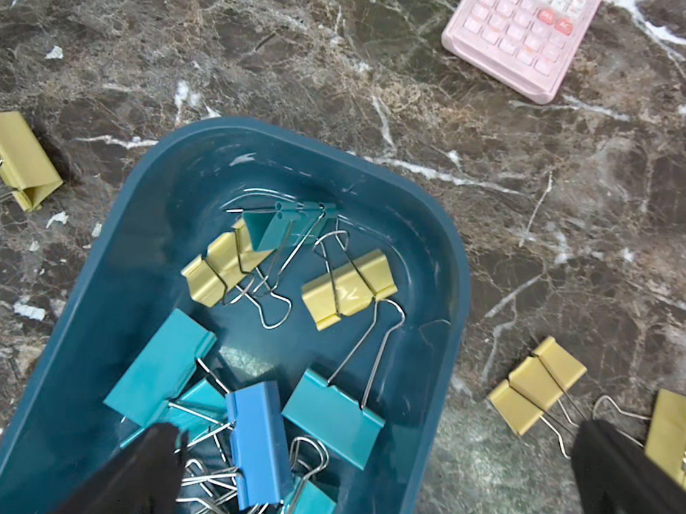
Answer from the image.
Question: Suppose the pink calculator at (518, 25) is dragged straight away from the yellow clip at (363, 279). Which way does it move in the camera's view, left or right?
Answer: right

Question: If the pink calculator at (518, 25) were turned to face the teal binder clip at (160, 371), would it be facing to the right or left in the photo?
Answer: left

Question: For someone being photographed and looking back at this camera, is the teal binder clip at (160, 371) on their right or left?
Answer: right

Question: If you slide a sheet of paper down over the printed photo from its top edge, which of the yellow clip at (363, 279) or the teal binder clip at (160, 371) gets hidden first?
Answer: the yellow clip

